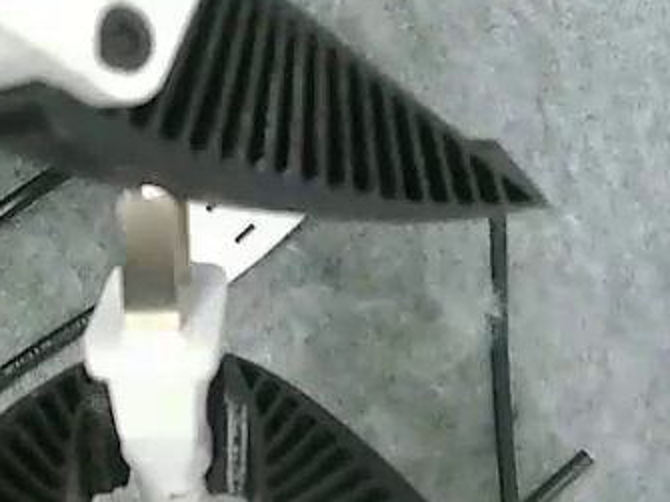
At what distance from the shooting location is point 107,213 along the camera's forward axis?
250 millimetres

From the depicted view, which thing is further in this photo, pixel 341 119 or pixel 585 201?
pixel 585 201

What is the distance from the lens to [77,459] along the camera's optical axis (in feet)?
0.356

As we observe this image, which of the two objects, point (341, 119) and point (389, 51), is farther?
point (389, 51)

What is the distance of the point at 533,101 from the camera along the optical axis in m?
0.298

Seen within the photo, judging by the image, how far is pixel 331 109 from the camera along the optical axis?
11.2 centimetres

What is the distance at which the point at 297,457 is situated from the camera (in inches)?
4.34

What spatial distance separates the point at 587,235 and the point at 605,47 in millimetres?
62

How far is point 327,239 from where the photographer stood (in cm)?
27.4

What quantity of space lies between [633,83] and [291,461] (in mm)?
240

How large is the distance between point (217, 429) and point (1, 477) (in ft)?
0.110

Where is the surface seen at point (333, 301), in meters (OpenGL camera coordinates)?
(-0.001, -0.015, -0.275)

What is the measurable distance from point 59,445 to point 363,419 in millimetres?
178

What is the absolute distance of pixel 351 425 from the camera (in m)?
0.277

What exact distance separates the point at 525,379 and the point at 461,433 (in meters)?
0.028

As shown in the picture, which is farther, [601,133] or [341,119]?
[601,133]

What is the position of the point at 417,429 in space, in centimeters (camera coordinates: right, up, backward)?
(2.5, -5.5, -28.5)

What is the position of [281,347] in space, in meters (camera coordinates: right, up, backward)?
(-0.016, -0.029, -0.269)

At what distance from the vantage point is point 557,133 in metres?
0.301

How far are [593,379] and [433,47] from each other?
0.121 meters

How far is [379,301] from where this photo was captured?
0.919ft
